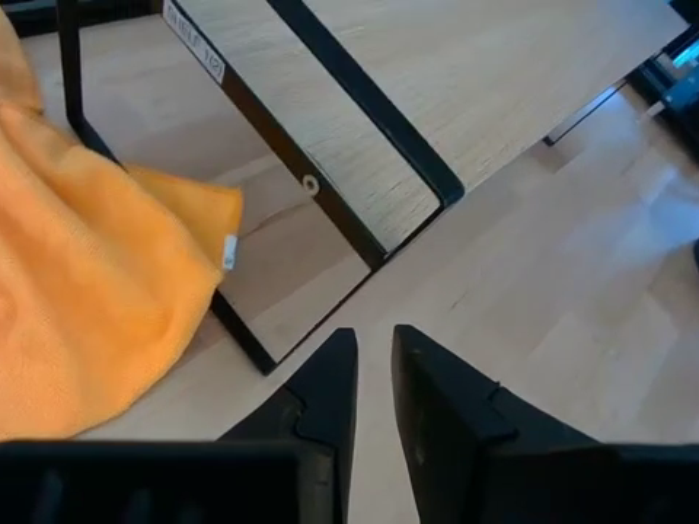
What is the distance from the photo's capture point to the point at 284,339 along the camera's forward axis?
284mm

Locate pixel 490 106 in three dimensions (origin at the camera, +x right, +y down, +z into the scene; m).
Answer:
(0.063, -0.070, 0.216)

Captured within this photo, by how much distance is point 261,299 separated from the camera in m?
0.289

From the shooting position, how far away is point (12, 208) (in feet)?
0.749

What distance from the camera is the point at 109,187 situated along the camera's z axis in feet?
0.839

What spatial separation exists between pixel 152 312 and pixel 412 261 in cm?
19.2

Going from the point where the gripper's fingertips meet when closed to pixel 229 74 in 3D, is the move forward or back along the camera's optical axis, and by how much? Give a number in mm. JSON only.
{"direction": "forward", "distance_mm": 53}

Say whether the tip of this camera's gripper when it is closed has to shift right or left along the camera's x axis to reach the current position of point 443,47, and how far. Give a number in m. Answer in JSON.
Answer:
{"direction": "right", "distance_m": 0.040}

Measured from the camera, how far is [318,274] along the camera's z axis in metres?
0.315

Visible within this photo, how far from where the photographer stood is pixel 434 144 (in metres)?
0.188

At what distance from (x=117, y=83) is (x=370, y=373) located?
10.12 inches

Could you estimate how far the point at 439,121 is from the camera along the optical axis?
0.196 m

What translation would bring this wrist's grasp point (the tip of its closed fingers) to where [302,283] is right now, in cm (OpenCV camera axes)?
(-3.5, -0.6, 19.7)

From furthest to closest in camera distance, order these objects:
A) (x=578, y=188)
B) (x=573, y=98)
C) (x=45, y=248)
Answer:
1. (x=578, y=188)
2. (x=573, y=98)
3. (x=45, y=248)

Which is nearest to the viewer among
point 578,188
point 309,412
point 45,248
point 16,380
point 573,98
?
point 309,412

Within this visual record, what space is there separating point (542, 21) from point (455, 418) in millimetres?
287

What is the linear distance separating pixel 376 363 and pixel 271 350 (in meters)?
0.070

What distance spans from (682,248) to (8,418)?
2.044ft

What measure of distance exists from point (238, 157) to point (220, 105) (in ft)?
0.154

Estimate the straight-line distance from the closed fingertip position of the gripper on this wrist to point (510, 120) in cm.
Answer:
15.5

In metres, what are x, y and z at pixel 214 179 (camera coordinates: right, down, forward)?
(-0.090, -0.055, 0.311)

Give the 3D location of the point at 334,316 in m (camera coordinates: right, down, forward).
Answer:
(-0.011, 0.035, 0.307)

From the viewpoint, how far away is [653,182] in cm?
57.4

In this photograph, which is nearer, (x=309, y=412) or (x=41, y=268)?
(x=309, y=412)

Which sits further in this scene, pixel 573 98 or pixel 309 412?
pixel 573 98

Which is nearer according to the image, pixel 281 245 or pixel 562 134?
pixel 281 245

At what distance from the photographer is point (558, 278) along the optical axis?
0.420 m
